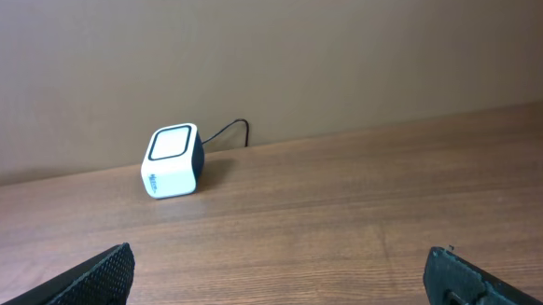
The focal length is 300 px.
### in the picture how much farther away the surface at (250, 166) is than the surface at (513, 203)
(A) 16 inches
(B) 9 inches
(C) 3 inches
(D) 5 inches
B

### More than 10 inches between the camera and the surface at (280, 157)?
(A) Yes
(B) No
A

### Which of the surface at (124, 159) or the surface at (265, 35) is the shorter distance from the camera?
(A) the surface at (124, 159)
(B) the surface at (265, 35)
B

